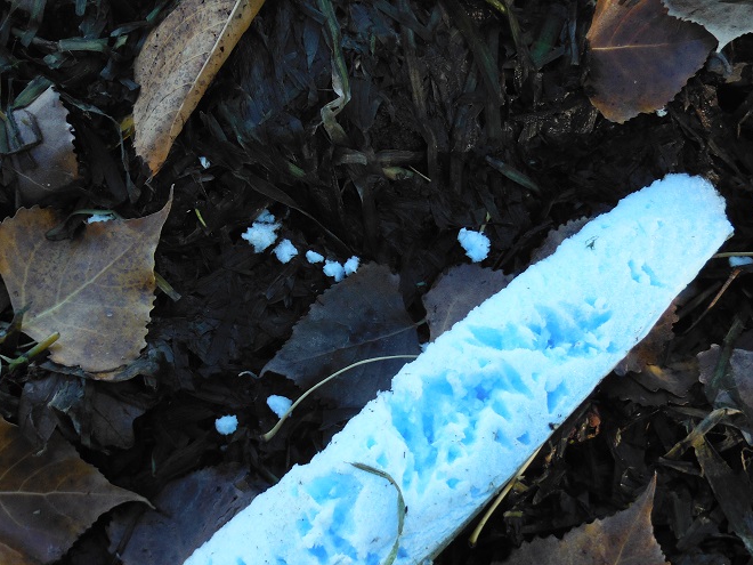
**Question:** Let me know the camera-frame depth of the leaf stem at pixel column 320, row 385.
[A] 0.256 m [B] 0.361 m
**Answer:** [A] 0.256 m

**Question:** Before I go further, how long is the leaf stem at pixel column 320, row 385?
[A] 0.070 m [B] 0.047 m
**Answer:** [B] 0.047 m

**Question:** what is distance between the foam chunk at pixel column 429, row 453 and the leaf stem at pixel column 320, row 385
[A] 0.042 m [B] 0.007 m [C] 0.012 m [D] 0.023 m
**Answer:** [A] 0.042 m

